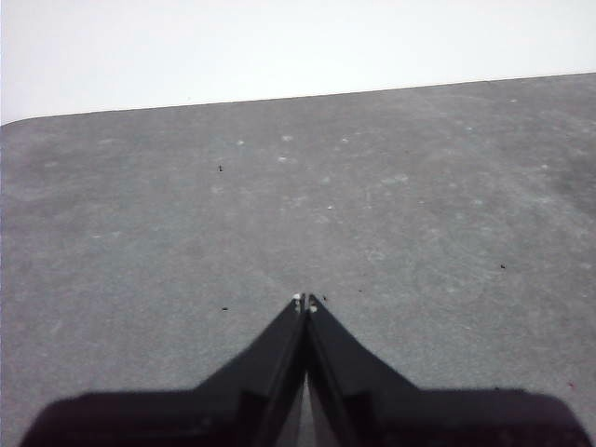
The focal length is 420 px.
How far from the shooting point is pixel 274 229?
0.396 m

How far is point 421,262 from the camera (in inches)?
13.69

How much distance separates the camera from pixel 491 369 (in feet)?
0.846

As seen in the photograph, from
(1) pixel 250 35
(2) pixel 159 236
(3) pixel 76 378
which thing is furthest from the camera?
(1) pixel 250 35

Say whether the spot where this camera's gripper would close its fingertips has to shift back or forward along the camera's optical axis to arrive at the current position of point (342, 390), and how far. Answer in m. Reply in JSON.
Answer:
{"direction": "back", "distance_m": 0.055}

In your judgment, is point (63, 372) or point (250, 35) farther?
point (250, 35)

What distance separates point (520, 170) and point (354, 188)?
7.73 inches

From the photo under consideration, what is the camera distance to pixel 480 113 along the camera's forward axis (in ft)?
2.176

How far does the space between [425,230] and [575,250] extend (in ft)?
0.399

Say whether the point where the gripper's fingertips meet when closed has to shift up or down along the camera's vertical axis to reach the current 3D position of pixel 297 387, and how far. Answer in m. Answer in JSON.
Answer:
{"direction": "down", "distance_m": 0.018}

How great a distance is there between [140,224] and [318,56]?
473mm

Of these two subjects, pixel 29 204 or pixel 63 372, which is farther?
pixel 29 204

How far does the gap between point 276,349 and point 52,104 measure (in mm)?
760

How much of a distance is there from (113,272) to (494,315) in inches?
11.57

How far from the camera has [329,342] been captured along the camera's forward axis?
0.098m

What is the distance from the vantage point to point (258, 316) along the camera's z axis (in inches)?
11.83

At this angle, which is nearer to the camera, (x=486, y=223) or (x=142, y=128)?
(x=486, y=223)

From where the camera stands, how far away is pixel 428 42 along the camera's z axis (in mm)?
755

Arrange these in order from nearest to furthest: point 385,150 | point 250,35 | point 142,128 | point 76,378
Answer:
point 76,378 → point 385,150 → point 142,128 → point 250,35

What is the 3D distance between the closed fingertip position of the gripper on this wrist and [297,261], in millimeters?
221

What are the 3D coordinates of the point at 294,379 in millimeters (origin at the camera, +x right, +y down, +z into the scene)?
(-3, 39, 107)

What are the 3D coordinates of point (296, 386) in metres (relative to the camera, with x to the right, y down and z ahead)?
(-0.002, 0.043, 0.114)

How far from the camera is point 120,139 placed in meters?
0.611

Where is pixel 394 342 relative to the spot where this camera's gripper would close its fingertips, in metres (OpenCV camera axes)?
(0.059, 0.051, 0.145)

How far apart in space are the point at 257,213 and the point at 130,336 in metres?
0.174

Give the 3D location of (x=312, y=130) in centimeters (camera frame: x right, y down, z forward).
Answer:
(1.1, -13.8, 62.3)

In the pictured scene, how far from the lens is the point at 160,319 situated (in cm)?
30.0
